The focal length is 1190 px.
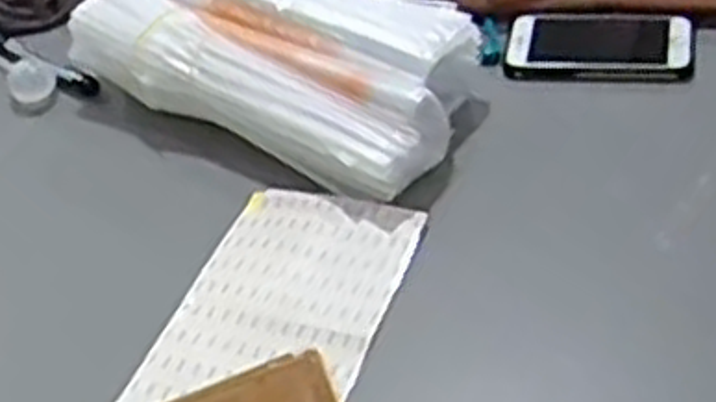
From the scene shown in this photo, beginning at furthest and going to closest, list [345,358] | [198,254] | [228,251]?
[198,254] → [228,251] → [345,358]

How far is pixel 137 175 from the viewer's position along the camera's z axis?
884 millimetres

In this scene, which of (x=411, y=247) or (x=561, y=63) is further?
(x=561, y=63)

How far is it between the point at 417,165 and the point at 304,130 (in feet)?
0.266

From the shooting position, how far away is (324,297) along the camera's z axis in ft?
2.444

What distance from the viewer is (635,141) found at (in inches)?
31.02

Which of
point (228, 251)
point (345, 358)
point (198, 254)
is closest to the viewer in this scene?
point (345, 358)

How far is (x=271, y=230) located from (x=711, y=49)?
34.7 cm

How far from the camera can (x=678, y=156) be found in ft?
2.522

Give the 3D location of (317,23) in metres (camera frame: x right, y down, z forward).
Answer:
(-0.028, -0.124, 0.840)

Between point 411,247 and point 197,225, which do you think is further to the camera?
point 197,225

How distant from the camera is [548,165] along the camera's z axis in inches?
31.02

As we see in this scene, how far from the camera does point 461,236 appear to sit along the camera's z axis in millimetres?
772

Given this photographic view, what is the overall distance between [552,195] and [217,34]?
265 millimetres

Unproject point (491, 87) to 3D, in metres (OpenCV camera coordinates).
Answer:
(0.095, -0.081, 0.850)

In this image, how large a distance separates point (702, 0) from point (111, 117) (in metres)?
0.451

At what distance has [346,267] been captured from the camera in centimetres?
75.8

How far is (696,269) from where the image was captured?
0.730m

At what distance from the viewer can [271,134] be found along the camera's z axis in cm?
81.1

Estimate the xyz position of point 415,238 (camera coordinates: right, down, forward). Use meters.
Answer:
(0.037, 0.024, 0.768)

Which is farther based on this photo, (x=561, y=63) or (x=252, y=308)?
(x=561, y=63)

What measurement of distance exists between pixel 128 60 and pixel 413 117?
8.80 inches

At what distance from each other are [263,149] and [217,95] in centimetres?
4.8
